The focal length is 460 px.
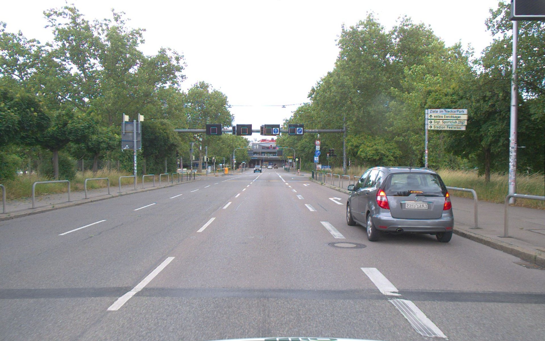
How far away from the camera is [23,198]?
20467mm

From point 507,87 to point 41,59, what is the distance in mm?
38689

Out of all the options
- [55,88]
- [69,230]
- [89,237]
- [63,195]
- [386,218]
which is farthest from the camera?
[55,88]

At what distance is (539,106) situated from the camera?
53.3 feet

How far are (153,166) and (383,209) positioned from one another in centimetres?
4332

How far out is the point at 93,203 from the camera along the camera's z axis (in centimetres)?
2005

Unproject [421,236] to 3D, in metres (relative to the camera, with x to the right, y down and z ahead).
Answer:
(2.90, 1.30, 9.20)

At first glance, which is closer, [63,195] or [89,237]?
[89,237]

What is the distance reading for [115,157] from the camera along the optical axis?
40085 mm

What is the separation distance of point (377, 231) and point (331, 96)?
122 feet

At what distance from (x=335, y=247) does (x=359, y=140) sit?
3710 cm

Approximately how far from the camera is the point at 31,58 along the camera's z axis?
43.0m

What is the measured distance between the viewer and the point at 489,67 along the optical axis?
681 inches

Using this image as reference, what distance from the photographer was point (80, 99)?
1558 inches

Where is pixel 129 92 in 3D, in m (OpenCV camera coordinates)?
(-11.87, -5.72, 36.80)

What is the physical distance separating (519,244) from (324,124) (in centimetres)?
5025

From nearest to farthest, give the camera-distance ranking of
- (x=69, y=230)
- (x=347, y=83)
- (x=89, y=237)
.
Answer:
(x=89, y=237) < (x=69, y=230) < (x=347, y=83)

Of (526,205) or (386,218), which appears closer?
(386,218)

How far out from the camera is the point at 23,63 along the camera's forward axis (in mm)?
41470

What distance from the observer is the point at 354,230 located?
1125cm

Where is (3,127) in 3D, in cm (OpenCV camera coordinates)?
(-1132, -159, 1896)

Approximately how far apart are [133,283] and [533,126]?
1875 centimetres

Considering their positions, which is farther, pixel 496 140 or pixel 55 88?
pixel 55 88
